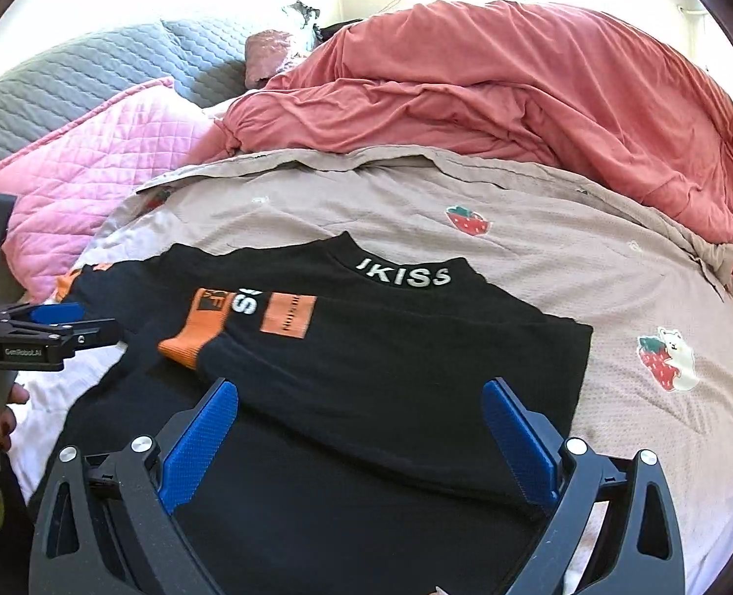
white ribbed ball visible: No
the sheet at column 603, row 262 z-depth (centimeters): 29.8
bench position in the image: No bench in this image
point column 437, row 311 z distance from camera (centimeters): 26.2
far object point column 383, row 312 vs point column 429, row 413: point column 383, row 312
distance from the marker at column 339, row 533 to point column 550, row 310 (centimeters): Marker not found
